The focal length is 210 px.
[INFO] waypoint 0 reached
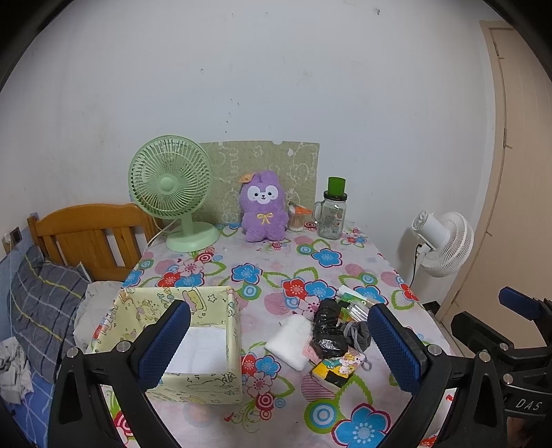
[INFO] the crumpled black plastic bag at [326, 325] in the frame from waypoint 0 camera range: 303 mm
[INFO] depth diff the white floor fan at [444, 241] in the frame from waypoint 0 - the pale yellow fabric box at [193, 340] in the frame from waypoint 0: 339 mm
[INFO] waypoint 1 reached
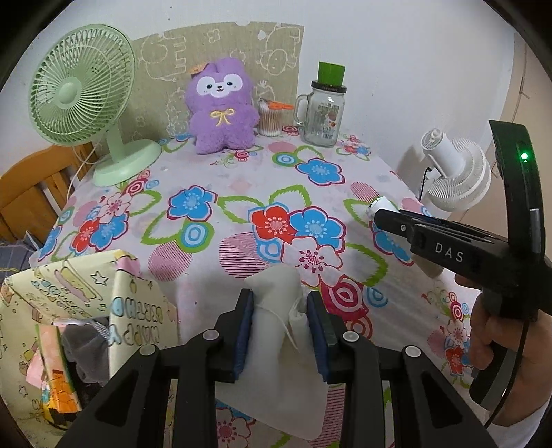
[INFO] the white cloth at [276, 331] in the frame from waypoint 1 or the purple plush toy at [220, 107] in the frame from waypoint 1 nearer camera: The white cloth
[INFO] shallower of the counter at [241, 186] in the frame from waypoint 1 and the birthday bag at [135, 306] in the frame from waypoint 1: The birthday bag
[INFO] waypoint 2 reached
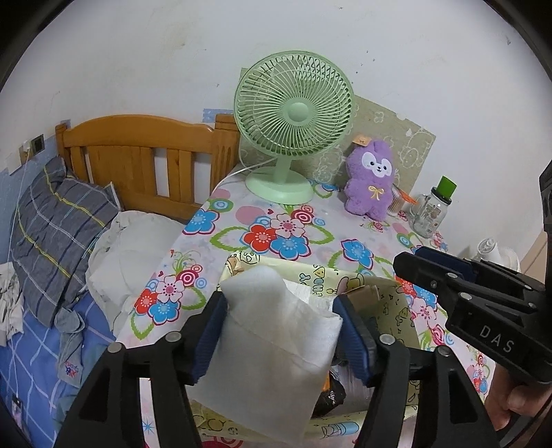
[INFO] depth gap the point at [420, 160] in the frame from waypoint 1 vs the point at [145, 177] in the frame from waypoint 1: 341 mm
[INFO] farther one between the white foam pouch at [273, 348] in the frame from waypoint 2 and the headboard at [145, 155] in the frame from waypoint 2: The headboard
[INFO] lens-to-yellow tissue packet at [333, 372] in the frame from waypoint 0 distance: 255 mm
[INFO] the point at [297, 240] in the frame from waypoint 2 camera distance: 389 mm
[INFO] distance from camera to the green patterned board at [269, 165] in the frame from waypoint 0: 665 mm
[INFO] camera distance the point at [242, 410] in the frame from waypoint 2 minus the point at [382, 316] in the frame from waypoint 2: -138 mm
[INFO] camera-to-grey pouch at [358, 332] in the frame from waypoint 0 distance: 293 mm
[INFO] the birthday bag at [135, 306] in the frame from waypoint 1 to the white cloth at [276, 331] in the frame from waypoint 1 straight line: 83 mm
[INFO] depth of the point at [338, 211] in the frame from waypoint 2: 505 mm
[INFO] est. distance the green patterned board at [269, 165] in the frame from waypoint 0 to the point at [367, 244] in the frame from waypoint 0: 407 mm
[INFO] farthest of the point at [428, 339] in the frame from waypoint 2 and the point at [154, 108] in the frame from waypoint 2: The point at [154, 108] in the frame from waypoint 2
